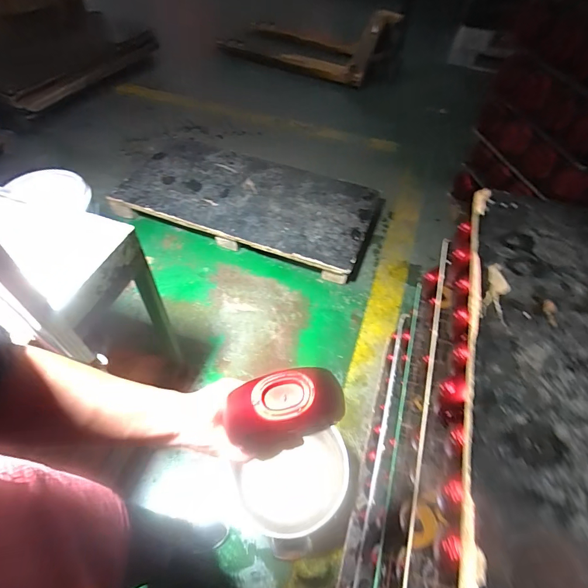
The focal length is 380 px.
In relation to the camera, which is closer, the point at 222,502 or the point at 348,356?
the point at 222,502

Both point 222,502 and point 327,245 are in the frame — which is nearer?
point 222,502

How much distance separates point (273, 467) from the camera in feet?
3.862

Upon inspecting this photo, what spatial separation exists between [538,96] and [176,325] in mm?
1566

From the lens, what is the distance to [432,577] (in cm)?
54.6

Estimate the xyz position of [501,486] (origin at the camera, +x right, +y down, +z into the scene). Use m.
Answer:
(0.253, 0.234, 0.458)

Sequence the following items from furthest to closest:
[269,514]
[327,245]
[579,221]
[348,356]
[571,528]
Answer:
[327,245]
[348,356]
[269,514]
[579,221]
[571,528]

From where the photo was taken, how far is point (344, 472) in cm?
108.5

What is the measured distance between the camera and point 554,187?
1.377 meters

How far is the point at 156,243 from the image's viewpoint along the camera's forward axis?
5.821ft

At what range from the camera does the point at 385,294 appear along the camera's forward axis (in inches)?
64.28

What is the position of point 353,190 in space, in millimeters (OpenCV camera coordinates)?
(296, -513, 1863)

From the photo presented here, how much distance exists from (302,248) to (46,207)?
1062 mm

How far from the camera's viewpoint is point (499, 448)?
1.589 ft

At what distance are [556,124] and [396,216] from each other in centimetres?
80.0

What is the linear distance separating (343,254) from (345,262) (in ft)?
0.163

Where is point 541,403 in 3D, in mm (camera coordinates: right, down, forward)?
(346, 152, 526)

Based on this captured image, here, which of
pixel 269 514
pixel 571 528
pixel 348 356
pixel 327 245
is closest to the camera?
pixel 571 528

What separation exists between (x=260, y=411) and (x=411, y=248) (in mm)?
1611

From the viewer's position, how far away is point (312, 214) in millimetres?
1772

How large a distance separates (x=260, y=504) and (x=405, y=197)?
160.4 centimetres

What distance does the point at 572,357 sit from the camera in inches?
22.45
